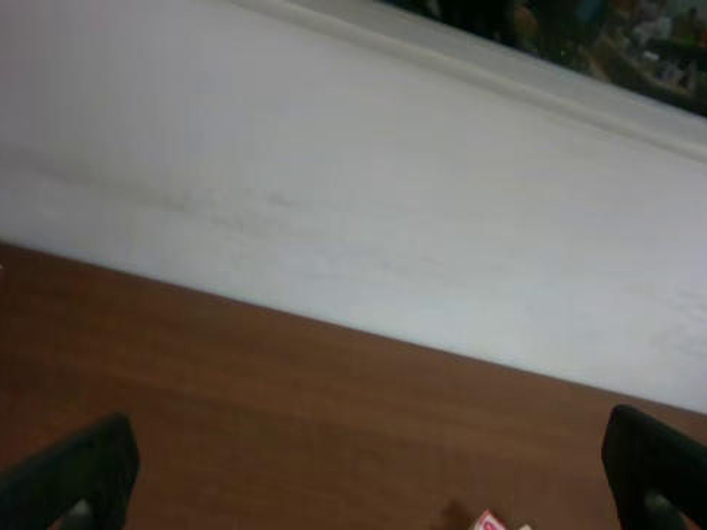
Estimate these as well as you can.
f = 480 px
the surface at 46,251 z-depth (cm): 63.3
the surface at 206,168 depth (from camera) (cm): 53.6
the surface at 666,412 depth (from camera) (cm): 71.3
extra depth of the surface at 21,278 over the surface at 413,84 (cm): 13.7
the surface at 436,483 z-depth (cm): 53.1
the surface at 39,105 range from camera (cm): 50.7
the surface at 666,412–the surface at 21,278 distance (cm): 91.9
